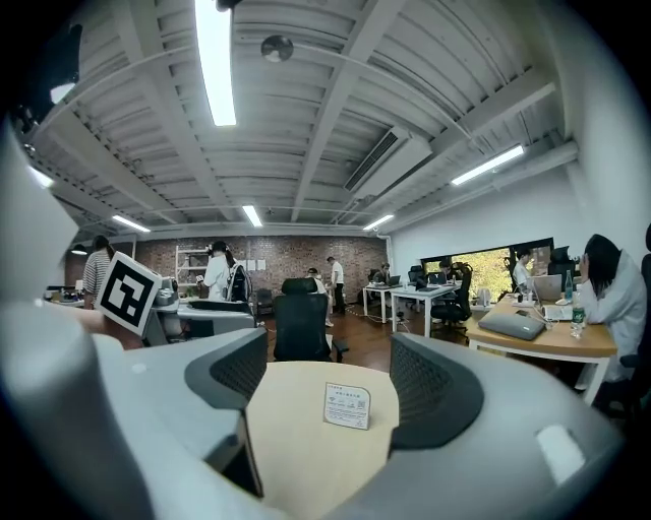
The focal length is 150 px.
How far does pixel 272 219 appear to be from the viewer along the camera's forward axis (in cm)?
417.8

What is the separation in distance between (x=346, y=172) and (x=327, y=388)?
2919 mm

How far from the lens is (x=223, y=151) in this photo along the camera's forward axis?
65.96 inches

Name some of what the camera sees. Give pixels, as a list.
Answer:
- card stand (346, 406)

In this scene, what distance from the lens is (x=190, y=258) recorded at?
3349 mm

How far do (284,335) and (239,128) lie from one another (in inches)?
92.12

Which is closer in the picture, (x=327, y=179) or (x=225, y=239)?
(x=327, y=179)

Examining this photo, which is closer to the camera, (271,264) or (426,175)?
(426,175)

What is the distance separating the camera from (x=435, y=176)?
252.8cm

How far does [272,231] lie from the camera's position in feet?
13.732

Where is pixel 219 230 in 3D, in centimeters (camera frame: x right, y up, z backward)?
(-304.6, 76.7, -372.7)

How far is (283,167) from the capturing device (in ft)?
7.459

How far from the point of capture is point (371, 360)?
65.42 inches

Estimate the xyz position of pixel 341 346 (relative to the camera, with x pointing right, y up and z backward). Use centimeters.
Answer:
(8.4, -58.8, -92.4)

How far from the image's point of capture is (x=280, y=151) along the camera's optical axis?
6.292 feet

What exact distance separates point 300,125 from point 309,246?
3.316m

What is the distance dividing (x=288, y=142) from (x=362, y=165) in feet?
3.567

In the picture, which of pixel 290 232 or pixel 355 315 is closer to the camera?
pixel 355 315
